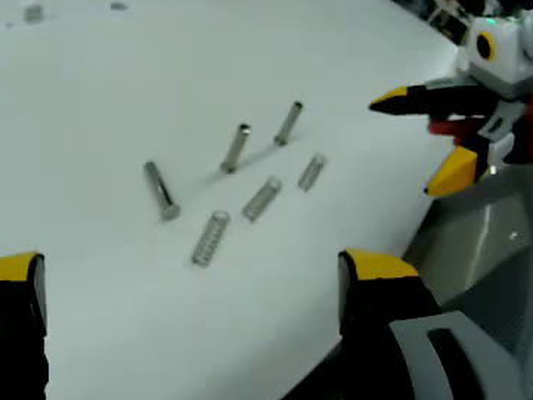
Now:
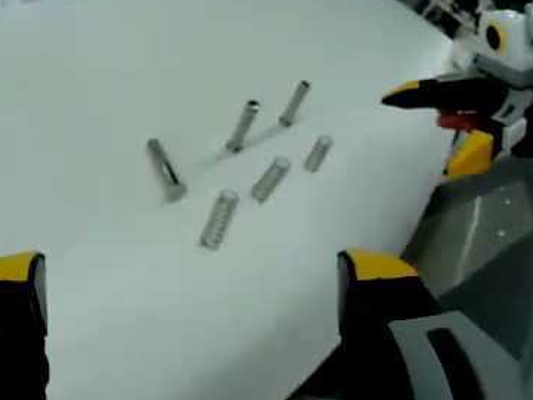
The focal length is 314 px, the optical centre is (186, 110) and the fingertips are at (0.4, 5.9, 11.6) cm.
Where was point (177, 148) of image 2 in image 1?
[172, 170]
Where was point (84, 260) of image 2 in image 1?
[84, 276]
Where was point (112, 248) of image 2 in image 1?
[110, 265]
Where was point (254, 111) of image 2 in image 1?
[246, 134]
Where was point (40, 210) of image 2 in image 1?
[43, 226]
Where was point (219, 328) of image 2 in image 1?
[209, 340]
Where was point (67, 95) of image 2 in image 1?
[68, 117]
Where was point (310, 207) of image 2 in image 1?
[303, 224]
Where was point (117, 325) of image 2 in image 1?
[113, 337]
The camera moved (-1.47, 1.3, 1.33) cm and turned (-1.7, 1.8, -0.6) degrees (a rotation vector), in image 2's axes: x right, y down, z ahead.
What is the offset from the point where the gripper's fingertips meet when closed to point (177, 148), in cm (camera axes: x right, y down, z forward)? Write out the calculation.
Same point in image 1: (172, 170)
Lens distortion: small
Corrected for the turn = (172, 170) rotated by (1.7, -1.8, 0.6) degrees = (162, 160)
Shift in x = 162 - 177 = -15 px
Pixels from centre = 162 - 186 = -24 px
Depth = (focal length * move right - pixels from centre * move ahead) / shift = (314 * (-1.47) - (-24) * 1.33) / (-15) = (-461.58 - (-31.92)) / (-15) = -429.66 / (-15) = 28.6 cm
Right of the camera = (x - centre x) * depth / focal length = (177 - 186) * 28.6 / 314 = -0.8 cm
Down from the camera = (y - centre y) * depth / focal length = (148 - 110) * 28.6 / 314 = 3.5 cm
Offset = (right, down, depth) - fingertips = (-0.8, 3.5, 28.6) - (0.4, 5.9, 11.6) = (-1.2, -2.4, 17.0) cm
If I closed now, would that point be between the fingertips? no
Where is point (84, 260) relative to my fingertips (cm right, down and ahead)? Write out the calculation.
Same point in image 1: (84, 276)
Lens distortion: too large to triangulate
Estimated depth: about 19.4 cm
Right of the camera: about -7.1 cm
Down from the camera: about 10.5 cm
Offset = (right, down, depth) - fingertips = (-7.1, 10.5, 19.4) - (0.4, 5.9, 11.6) = (-7.5, 4.6, 7.8) cm
If I closed now, would that point be between the fingertips? no
